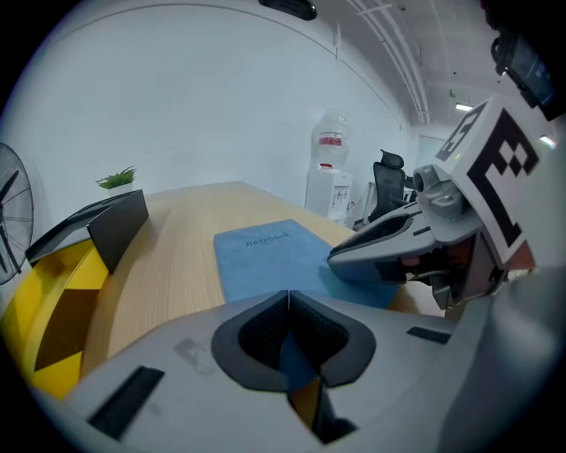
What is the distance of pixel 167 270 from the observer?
13.2 cm

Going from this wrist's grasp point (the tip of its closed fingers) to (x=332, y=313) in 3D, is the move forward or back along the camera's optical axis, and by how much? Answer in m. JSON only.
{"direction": "back", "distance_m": 0.042}

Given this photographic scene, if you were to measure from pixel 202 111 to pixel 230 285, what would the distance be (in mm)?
916

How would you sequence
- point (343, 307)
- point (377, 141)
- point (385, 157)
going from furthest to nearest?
point (377, 141) → point (385, 157) → point (343, 307)

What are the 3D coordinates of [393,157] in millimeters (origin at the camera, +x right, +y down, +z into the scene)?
(1115, -714, 1090)

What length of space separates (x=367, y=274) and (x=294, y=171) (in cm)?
107.2

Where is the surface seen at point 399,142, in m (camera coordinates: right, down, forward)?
(2.574, -1.937, 2.231)

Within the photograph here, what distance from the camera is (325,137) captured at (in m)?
0.928

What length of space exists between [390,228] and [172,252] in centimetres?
29.1

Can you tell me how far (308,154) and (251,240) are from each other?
1108 millimetres

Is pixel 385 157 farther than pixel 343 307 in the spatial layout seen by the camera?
Yes

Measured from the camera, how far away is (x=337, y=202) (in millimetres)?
1095

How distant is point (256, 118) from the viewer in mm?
720

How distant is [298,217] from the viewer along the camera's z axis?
1.009ft

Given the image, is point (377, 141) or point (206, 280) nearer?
point (206, 280)

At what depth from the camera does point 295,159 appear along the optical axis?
102.1 centimetres

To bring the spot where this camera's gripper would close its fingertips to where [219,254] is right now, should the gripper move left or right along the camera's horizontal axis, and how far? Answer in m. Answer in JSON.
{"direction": "left", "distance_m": 0.094}

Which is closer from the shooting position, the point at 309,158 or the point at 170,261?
the point at 170,261

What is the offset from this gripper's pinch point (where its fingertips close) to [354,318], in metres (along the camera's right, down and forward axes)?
(0.028, -0.003, -0.050)

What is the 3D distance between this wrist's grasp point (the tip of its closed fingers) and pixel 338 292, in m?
0.053

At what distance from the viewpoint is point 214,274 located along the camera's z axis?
139 millimetres

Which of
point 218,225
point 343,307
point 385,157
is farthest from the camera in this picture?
point 385,157

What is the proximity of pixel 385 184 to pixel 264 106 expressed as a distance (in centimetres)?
124.2

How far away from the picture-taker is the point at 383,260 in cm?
8.7

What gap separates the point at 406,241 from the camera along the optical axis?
0.254 ft

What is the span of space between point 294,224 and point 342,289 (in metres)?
0.139

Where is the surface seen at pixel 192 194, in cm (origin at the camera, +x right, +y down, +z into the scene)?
(-40.3, -13.6, 49.3)
